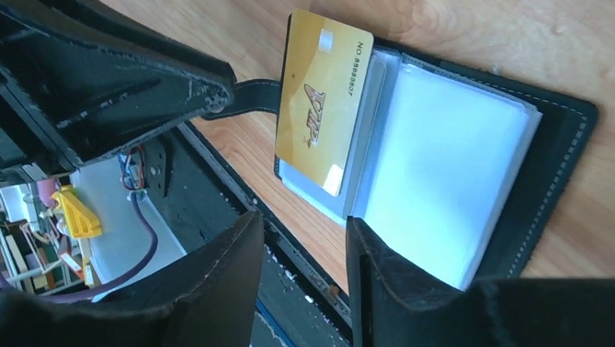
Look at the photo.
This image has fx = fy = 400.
Input: In terms of distance from the camera, does the point at (264,97) exceed the point at (382,218)?
Output: Yes.
Input: So how far is the point at (244,97) from the point at (9,56)? [centimetres] Roughly is fine. Don't use digits.
Output: Twelve centimetres.
Input: camera to the point at (62,192) distance pls
[centimetres] Roughly is fine. Don't use digits.
Output: Seventy-eight centimetres.
Input: Calculate the distance from the point at (62,192) to the point at (422,287). [centimetres] Roughly is fine. Don't use digits.
Output: Eighty-seven centimetres.
Input: Please tell me whether the point at (9,56) or the point at (422,287) is farther from the camera.
Output: The point at (9,56).
Input: whats closer to the camera the point at (80,46) or the point at (244,97)
Output: The point at (80,46).
